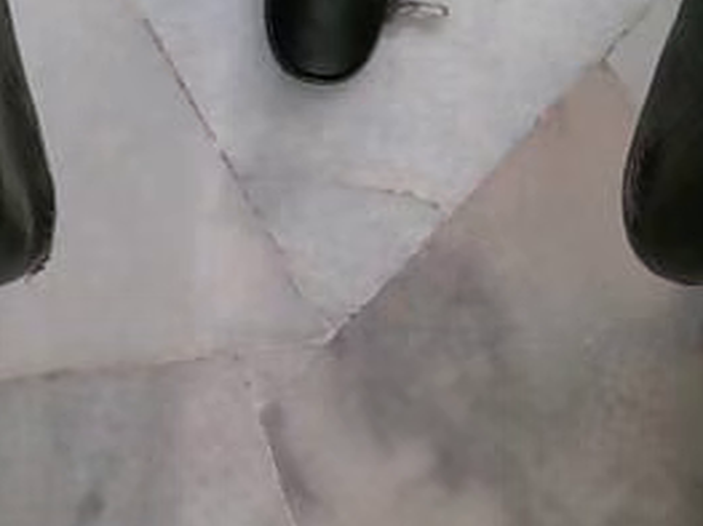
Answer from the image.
[request] What depth would a depth sensor at the camera report for the point at [300, 121], in inches?
[reply] 24.6 inches
[request] What is the depth value of the point at [340, 513], in inches?
[reply] 24.5 inches
[request] Say the depth of the point at [701, 441]. I need it in inches.
[reply] 25.3 inches
[request] the camera and the point at [573, 335] less than 40 inches apart?
[reply] yes
[request] What's the straight distance from the point at [287, 519] over to the point at [437, 97], in inches?
[reply] 10.4 inches
[request] Estimate how far from the lens the point at [437, 97] is. I need it in inches.
[reply] 24.9 inches
[request] How far does the camera sit from the point at [287, 519], in inches?
[reply] 24.4 inches
